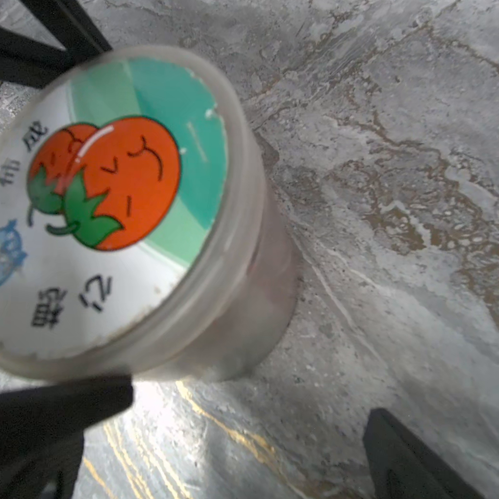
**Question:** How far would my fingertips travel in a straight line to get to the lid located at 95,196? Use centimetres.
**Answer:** 7.2

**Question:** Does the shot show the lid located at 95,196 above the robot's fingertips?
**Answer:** yes

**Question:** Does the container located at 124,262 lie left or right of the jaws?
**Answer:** left

